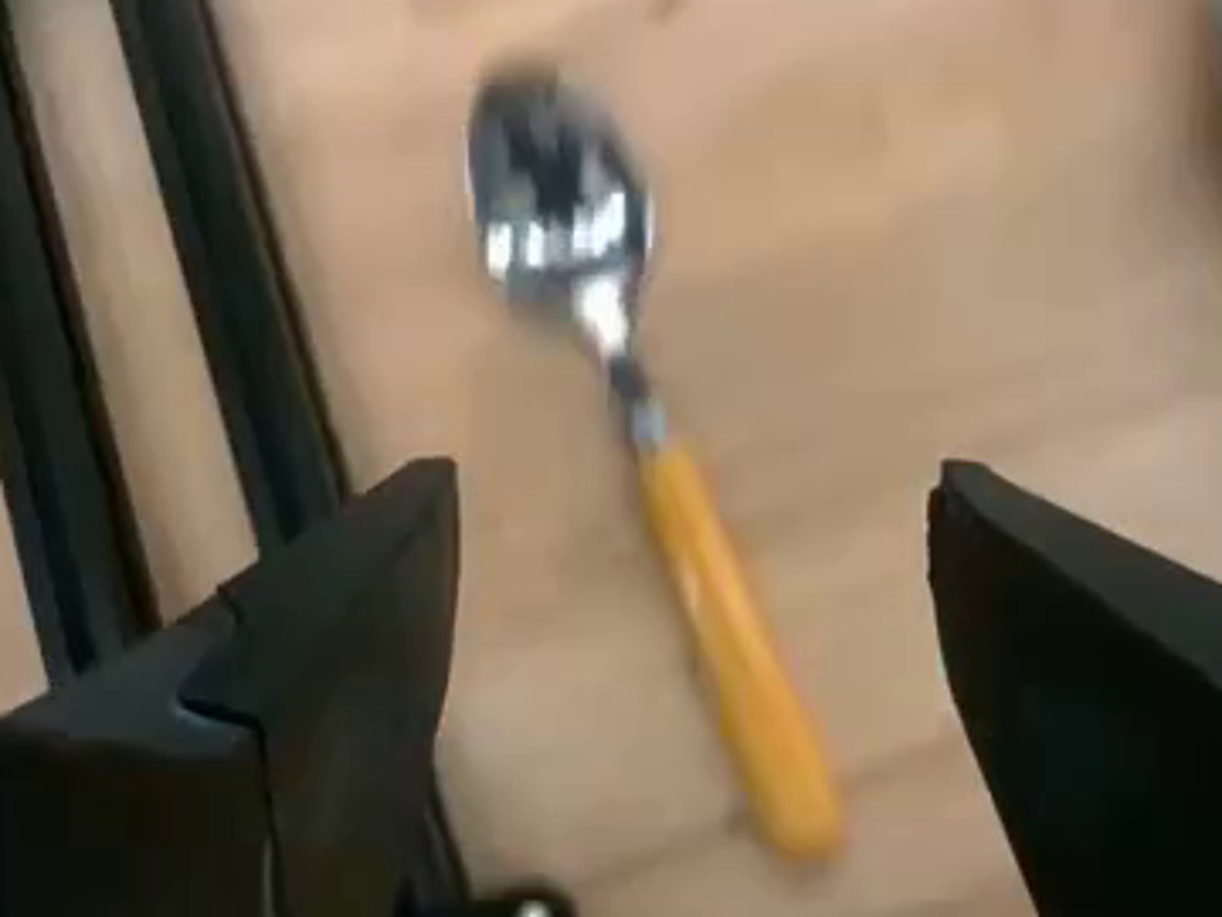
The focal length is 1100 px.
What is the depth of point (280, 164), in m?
0.294
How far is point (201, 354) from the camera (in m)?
0.281
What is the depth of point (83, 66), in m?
0.296
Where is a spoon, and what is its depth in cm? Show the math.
Location: (554, 178)
Edge pixels: (516, 69), (751, 810)
Apparent size = sqrt((751 - 516)**2 + (810 - 69)**2) = 777 px
True size ~ 19.5 cm
Depth = focal length * true size / apparent size = 1100 * 19.5 / 777 = 27.6 cm
